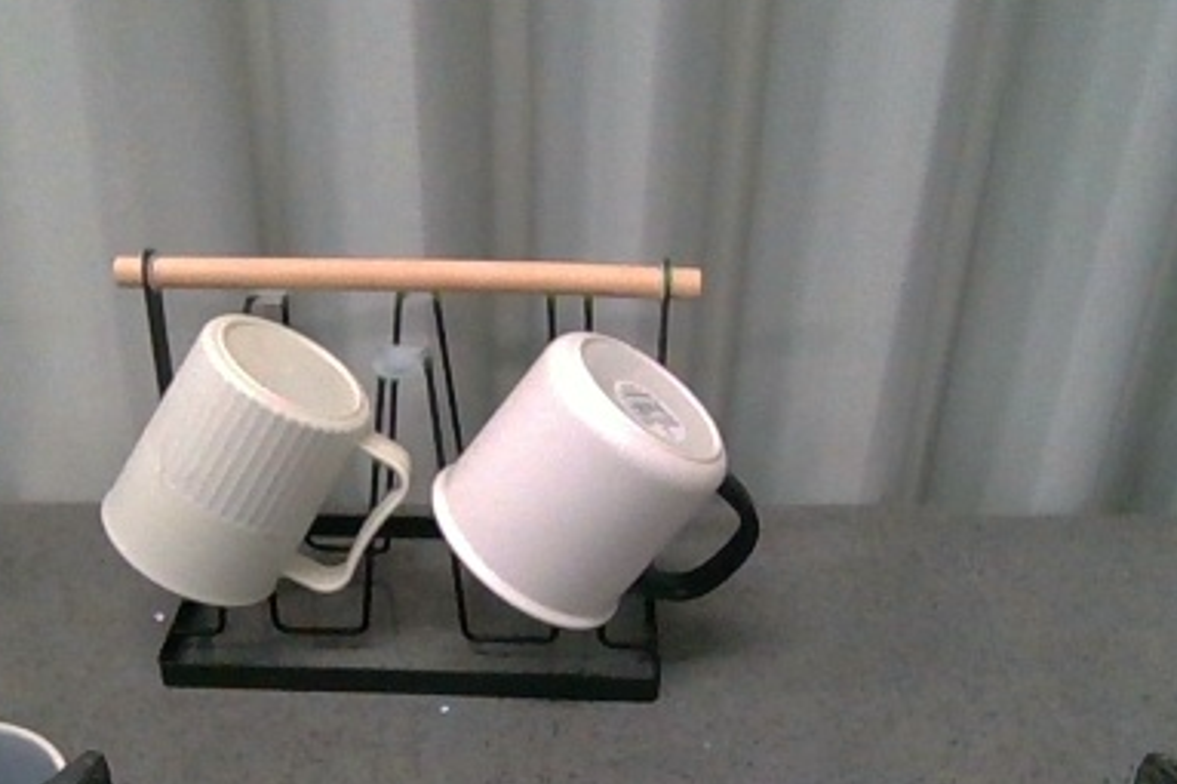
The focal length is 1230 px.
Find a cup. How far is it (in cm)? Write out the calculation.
Location: (253, 435)
Edges: (189, 599), (337, 358)
Size in pixels = √((337 − 189)² + (599 − 358)²) = 283 px
Physical size ≈ 11.8 cm
Depth = focal length × physical size ÷ size in pixels = 1230 × 11.8 ÷ 283 = 51.3 cm
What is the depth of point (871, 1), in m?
0.579
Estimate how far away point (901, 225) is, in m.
0.623
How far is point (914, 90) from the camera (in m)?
0.588
